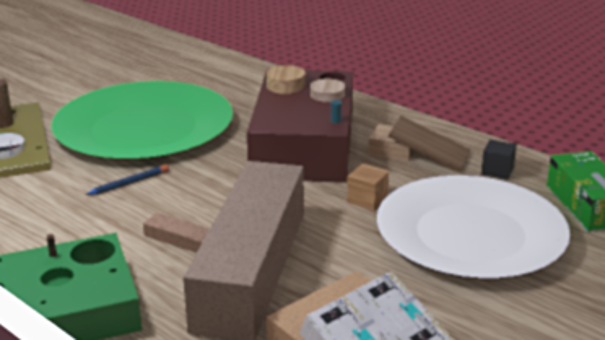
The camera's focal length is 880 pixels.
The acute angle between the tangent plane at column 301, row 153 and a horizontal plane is 90 degrees.
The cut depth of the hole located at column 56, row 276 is 11 mm.
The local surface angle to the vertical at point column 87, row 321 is 0 degrees.
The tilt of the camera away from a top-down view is 61 degrees.
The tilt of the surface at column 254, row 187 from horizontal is 0 degrees.
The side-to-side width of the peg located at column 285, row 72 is 48 mm.
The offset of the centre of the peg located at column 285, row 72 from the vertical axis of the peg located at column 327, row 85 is 59 mm.
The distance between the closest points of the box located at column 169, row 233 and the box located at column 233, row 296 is 5 mm.
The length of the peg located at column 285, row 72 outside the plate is 18 mm.
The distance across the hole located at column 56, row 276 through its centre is 30 mm.
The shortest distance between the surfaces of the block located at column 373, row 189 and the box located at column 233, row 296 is 54 mm.
